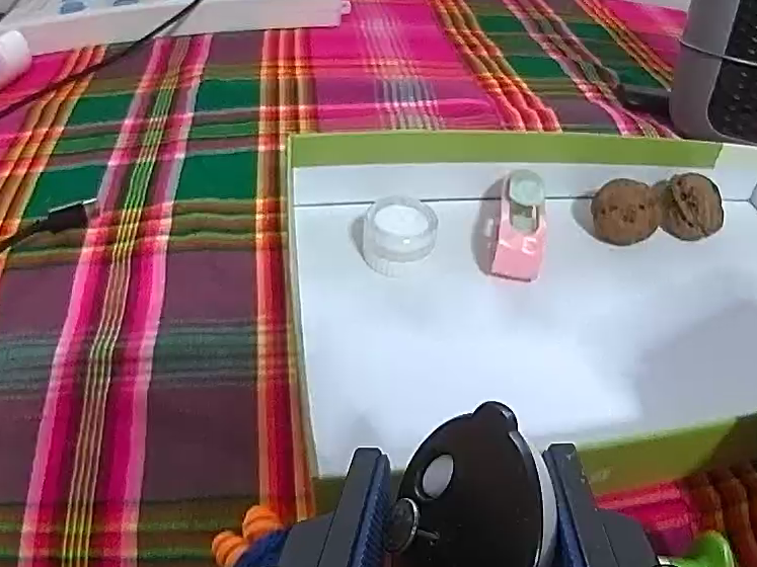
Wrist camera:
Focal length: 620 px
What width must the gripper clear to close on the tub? Roughly 3 cm
